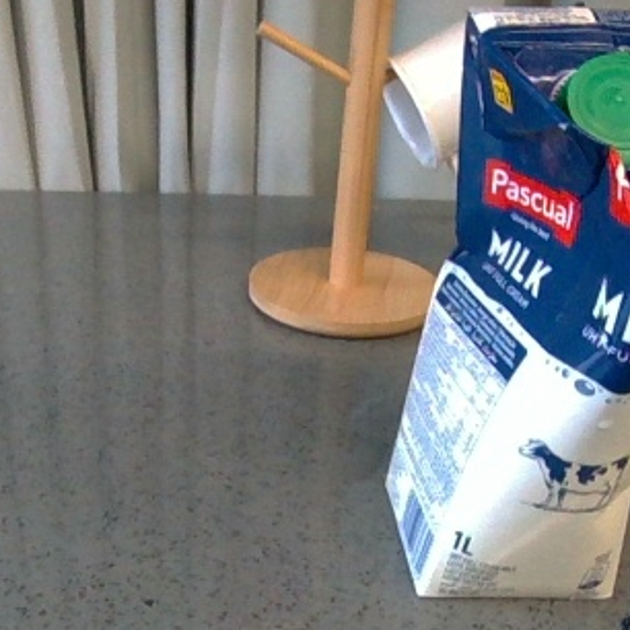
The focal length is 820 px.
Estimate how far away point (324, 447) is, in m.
0.40
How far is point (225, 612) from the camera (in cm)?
29.9
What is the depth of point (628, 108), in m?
0.23
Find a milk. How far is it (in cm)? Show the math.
Location: (540, 320)
Edges: (499, 594), (602, 12)
Apparent size = sqrt((602 - 499)**2 + (594 - 12)**2) = 591 px
Physical size ~ 19.8 cm
Depth = focal length * physical size / apparent size = 820 * 19.8 / 591 = 27.5 cm
